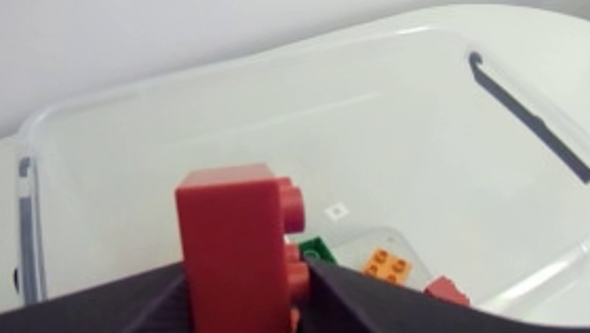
Input: Where in the image can you see a red duplo brick? Not visible? Then just say 'absent'.
Output: (x=234, y=228)
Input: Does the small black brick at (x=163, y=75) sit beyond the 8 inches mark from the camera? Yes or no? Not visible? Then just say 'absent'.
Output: absent
